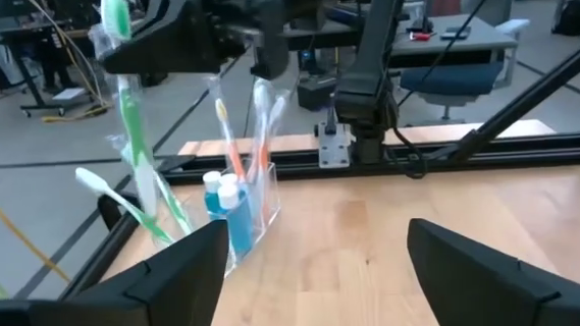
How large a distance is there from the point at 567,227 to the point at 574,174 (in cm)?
13.9

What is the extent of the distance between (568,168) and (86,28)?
14.614ft

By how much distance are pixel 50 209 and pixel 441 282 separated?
2.581 metres

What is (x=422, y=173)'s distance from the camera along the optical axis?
52.7 centimetres

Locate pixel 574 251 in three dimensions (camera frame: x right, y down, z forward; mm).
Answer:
(320, 99, 368)

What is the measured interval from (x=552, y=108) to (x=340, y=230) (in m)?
2.895

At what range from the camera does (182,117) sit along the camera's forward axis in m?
3.258

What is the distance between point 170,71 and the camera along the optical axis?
0.822 ft

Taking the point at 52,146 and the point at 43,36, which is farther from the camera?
the point at 43,36

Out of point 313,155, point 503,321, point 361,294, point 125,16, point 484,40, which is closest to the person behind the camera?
point 503,321

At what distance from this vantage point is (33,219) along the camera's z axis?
2012 millimetres

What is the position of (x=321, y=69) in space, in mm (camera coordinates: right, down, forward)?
(314, -927, 3319)

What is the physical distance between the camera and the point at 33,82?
12.198 feet

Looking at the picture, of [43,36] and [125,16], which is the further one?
[43,36]

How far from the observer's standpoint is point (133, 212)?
0.331m

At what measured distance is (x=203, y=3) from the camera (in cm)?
24.2

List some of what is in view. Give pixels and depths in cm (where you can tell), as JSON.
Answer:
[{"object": "cup", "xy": [258, 204], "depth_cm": 42.7}, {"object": "shaft", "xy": [146, 159]}]

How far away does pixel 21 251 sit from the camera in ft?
5.760
